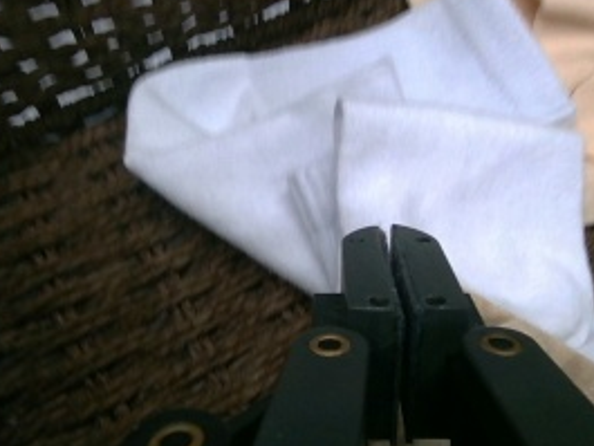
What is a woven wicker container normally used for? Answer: Holding or storing things
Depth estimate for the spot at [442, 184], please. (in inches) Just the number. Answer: 5.2
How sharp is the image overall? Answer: The image is somewhat blurry, with soft detail in the fabric and the weave.
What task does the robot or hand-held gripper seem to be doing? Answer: It seems to be handling white fabric items in or on a brown woven container.
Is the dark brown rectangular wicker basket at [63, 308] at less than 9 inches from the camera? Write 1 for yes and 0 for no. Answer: 1
